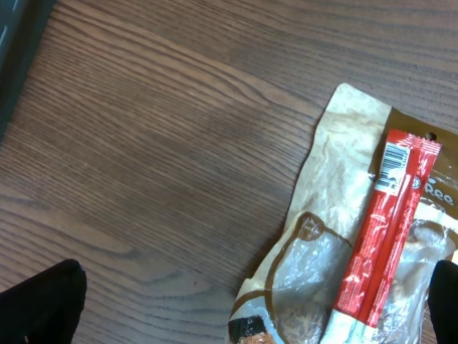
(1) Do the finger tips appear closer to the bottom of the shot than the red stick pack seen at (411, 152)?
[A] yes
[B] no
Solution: [A]
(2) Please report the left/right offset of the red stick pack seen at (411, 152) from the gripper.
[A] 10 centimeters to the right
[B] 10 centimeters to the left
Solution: [A]
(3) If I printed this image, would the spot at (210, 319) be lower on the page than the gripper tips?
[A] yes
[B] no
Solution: [A]
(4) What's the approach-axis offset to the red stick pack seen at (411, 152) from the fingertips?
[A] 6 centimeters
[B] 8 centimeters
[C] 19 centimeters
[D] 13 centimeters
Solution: [D]
